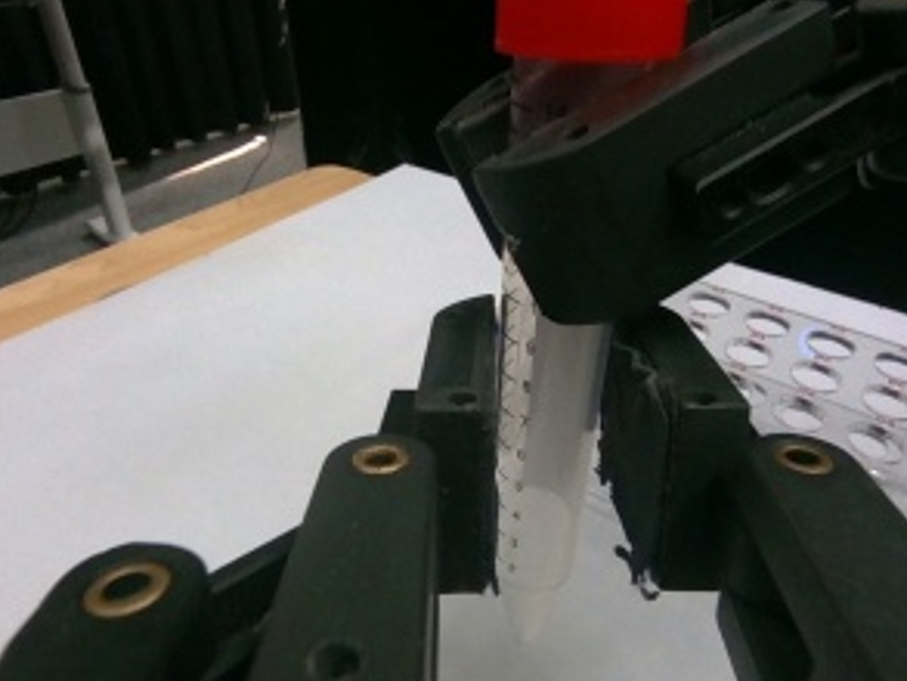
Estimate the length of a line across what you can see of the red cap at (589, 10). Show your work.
Real size ≈ 2.0 cm
Endpoints: (499, 10), (685, 10)
Apparent size = 685 - 499 = 186 px
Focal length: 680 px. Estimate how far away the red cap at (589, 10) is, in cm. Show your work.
Depth = focal length * real size / apparent size = 680 * 2.0 / 186 = 7.3 cm
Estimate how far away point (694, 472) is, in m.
0.076
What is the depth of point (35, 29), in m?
1.771
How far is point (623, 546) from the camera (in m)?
0.260
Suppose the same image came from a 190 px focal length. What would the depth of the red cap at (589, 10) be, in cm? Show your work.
Depth = focal length * real size / apparent size = 190 * 2.0 / 186 = 2.0 cm
